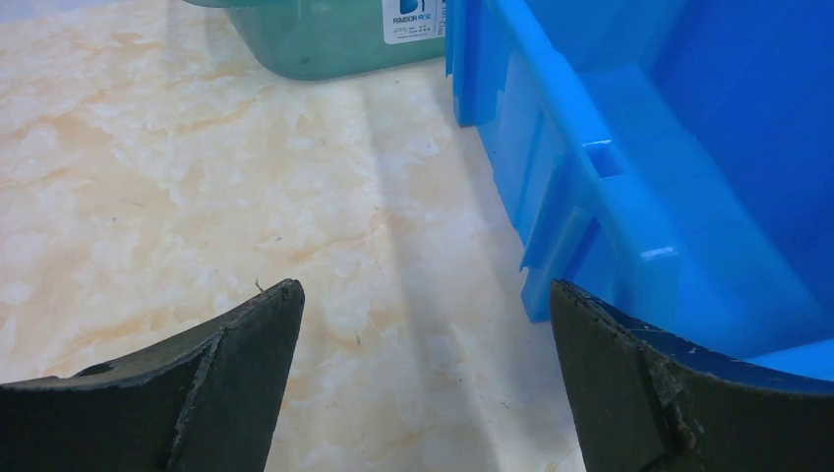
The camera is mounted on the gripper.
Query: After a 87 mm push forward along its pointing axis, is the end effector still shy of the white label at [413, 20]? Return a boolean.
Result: True
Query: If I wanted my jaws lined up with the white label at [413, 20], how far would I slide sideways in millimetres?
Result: 7 mm to the left
